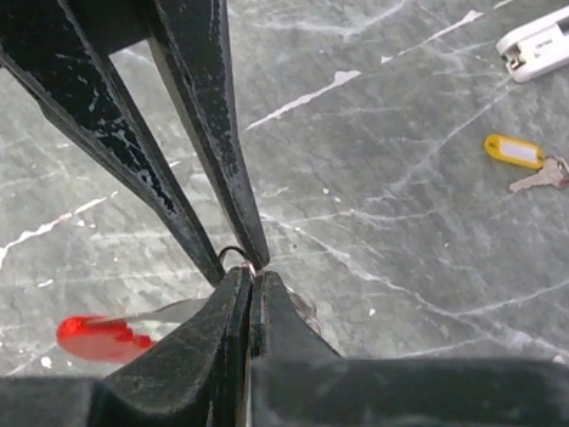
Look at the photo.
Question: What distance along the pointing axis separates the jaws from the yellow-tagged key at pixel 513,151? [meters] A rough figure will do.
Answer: Around 0.23m to go.

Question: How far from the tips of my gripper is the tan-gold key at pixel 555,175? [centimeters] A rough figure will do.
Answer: About 36cm straight-line.

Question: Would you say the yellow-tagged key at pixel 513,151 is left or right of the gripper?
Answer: Right, no doubt.

